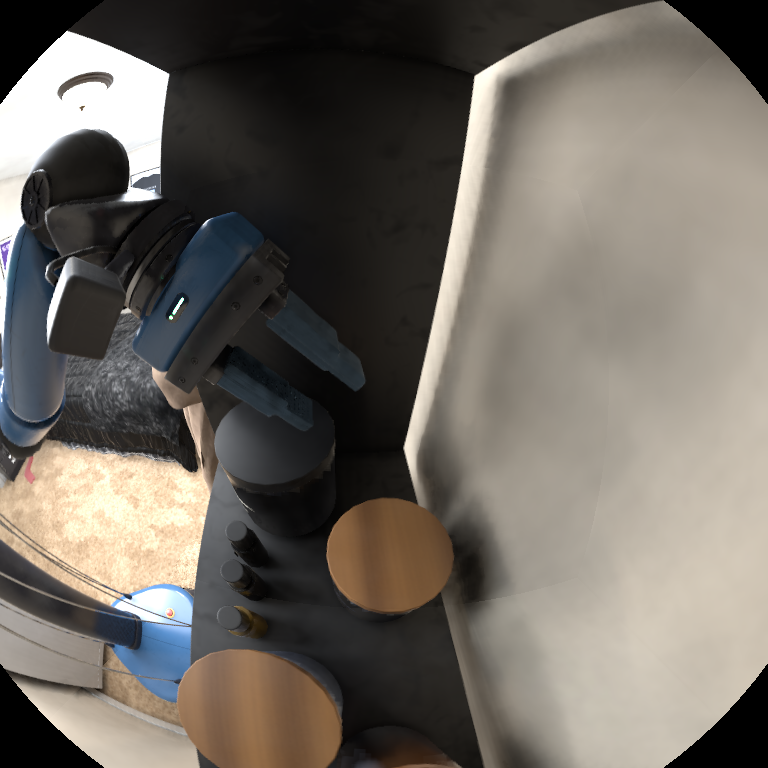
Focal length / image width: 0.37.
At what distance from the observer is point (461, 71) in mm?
115

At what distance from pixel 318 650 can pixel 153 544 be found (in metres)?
1.705

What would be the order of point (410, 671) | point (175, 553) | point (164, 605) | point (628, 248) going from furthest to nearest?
point (175, 553) > point (164, 605) > point (410, 671) > point (628, 248)

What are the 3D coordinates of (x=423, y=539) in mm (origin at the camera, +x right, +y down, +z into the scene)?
(27, 107, 176)

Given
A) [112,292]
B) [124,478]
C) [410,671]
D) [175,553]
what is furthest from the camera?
[124,478]

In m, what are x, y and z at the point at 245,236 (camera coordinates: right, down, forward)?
(-0.068, -0.072, 0.116)

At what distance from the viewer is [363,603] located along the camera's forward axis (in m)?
0.136

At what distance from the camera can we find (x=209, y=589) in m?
0.186

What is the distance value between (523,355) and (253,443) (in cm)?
20.9

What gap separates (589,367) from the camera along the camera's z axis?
11.0 centimetres

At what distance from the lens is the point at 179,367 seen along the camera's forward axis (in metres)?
0.136

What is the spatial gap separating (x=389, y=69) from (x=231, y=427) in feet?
1.025

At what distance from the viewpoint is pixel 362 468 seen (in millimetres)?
334

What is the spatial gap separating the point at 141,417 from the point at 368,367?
1.725 m

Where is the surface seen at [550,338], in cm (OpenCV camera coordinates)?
(9.1, -2.5, 13.8)

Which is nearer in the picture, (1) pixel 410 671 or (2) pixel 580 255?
(2) pixel 580 255

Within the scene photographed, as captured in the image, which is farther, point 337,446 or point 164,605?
point 164,605

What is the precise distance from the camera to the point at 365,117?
0.455 feet

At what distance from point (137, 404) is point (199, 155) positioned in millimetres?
1707

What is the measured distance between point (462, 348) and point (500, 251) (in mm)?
95

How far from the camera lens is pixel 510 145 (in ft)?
0.458

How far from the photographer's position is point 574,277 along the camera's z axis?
11.5 cm

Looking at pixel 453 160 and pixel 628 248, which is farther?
pixel 453 160
